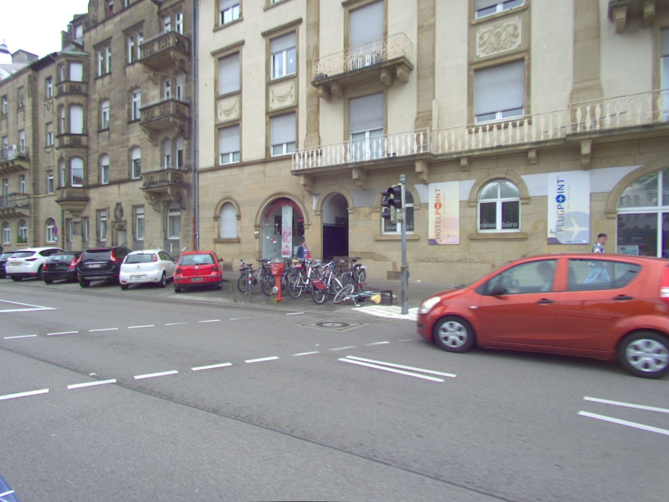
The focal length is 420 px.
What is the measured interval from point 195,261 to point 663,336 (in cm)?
1262

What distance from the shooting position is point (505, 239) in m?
14.5

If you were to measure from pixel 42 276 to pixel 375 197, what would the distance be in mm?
15506

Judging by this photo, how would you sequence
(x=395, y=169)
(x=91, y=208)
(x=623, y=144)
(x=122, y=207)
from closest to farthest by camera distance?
(x=623, y=144) < (x=395, y=169) < (x=122, y=207) < (x=91, y=208)

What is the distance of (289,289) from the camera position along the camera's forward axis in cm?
1250

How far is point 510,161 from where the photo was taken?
47.3 ft

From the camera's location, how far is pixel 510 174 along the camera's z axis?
1440cm

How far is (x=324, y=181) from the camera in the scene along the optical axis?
18091mm

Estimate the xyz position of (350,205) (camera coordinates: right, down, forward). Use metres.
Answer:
(0.76, -2.15, 20.57)

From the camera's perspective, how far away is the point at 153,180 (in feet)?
74.7

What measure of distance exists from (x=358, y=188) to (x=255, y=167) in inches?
226

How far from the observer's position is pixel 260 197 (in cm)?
1993

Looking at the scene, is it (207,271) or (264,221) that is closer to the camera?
(207,271)

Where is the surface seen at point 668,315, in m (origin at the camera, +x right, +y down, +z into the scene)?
(4.03, 0.76, 5.40)

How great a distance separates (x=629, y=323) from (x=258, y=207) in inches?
650

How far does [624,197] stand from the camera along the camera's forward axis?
13.1m

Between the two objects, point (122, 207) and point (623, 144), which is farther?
point (122, 207)

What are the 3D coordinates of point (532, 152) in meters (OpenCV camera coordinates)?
(6.23, -3.03, 13.76)

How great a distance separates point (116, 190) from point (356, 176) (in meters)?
18.0

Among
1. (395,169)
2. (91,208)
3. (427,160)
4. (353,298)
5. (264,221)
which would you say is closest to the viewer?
(353,298)

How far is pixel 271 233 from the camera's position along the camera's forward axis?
2106 centimetres

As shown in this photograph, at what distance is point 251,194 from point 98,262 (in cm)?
746

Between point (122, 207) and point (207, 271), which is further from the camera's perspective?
point (122, 207)
